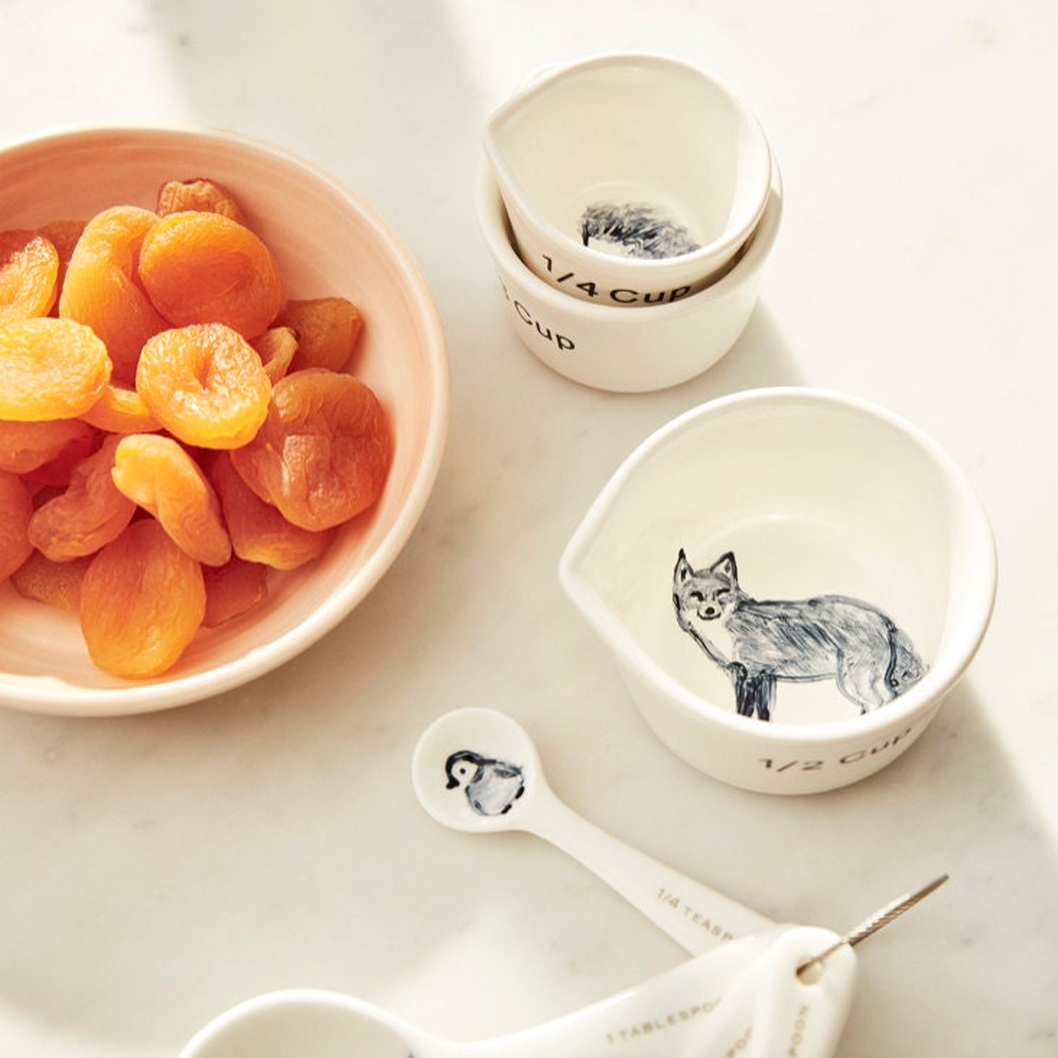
what's the gap in depth from the dried apricot at (111, 285) to the spot at pixel (1013, 168)
I need it in cm.
=> 9.2
What's the depth of the spot at pixel (684, 544) in this frame? I need it in cm.
=> 41.4
i need the depth for the spot at pixel (305, 547)
I need it in cm.
=> 39.6
Checking: how far is the spot at pixel (1008, 181) from my camera right now? I need it in cm.
=> 48.3
Could you tell me how far apart the dried apricot at (111, 285) and the spot at pixel (1008, 181) really are? I need it in cm.
=> 22.2
Work out how far the spot at pixel (305, 547) is from the spot at pixel (684, 544). I need it in cm.
=> 8.1
